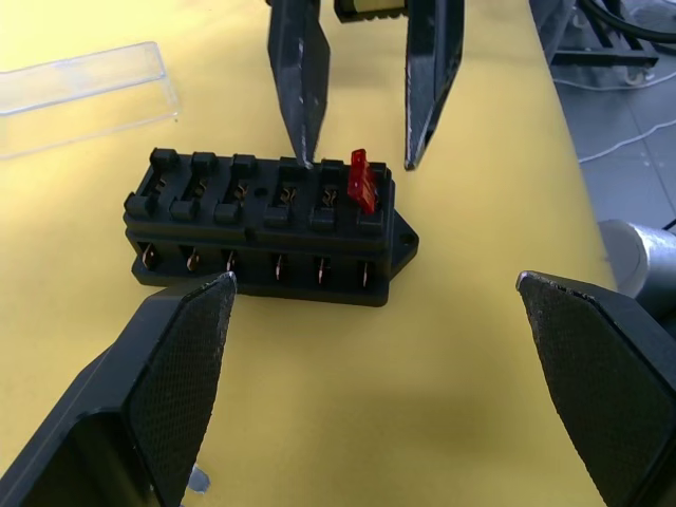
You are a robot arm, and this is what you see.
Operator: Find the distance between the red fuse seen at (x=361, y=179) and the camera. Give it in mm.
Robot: 137 millimetres.
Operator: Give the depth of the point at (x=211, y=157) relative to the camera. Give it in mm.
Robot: 151 millimetres.
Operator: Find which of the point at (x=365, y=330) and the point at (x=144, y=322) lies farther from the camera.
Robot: The point at (x=365, y=330).
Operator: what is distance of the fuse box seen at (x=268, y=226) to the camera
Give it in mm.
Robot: 137 millimetres.
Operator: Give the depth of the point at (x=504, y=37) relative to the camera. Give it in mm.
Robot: 256 millimetres.
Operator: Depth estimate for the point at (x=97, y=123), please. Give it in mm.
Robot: 215 millimetres.
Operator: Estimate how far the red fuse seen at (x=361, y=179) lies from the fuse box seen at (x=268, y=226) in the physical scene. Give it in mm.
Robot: 34 millimetres.
